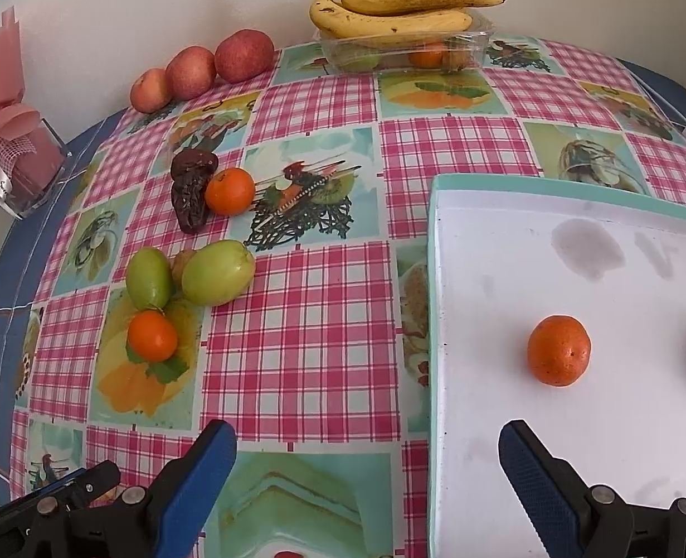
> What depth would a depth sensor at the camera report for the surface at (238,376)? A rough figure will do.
20 centimeters
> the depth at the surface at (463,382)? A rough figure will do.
17 centimeters
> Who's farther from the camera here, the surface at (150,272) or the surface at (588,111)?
the surface at (588,111)
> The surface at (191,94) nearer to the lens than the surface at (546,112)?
no
